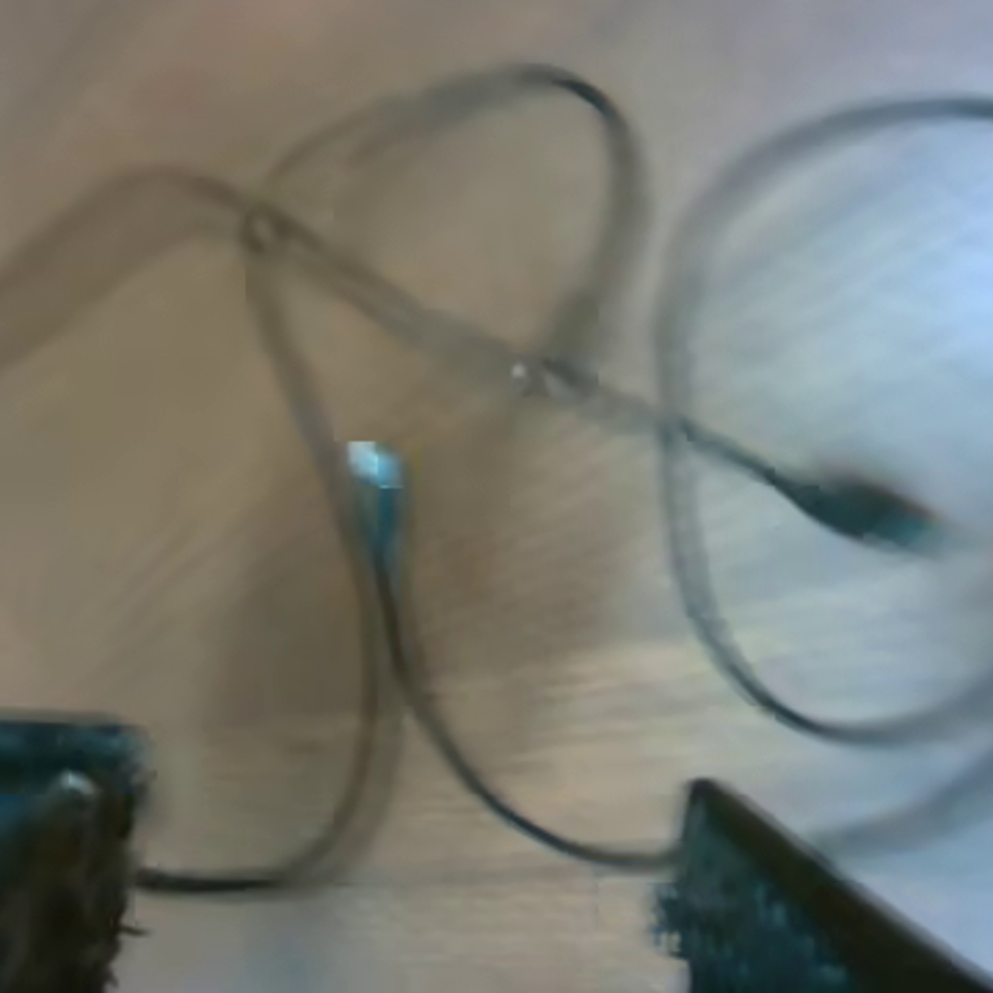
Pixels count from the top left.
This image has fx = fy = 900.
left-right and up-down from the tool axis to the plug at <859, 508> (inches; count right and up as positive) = [5, -2]
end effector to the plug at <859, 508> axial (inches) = 7
